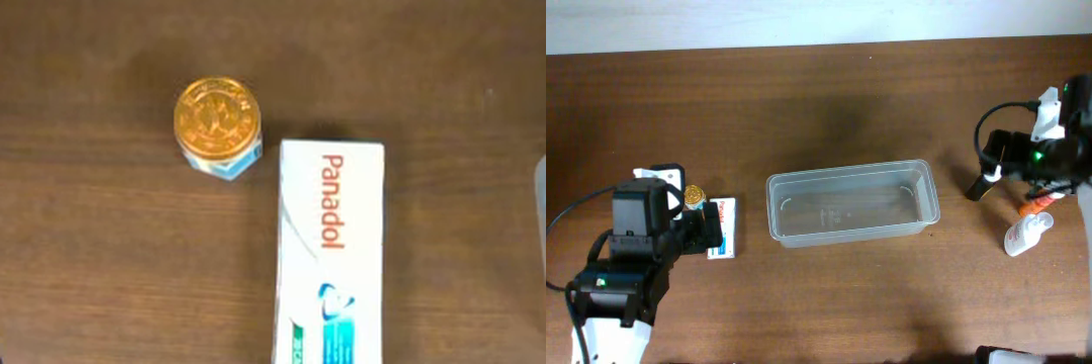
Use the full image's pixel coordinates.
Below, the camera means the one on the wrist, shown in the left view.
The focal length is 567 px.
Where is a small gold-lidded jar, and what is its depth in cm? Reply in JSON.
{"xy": [218, 124], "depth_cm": 25.6}
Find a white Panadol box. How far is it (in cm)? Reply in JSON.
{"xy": [329, 268], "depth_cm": 26.2}
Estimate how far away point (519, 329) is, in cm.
28.6
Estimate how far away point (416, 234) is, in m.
0.297
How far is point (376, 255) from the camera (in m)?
0.264
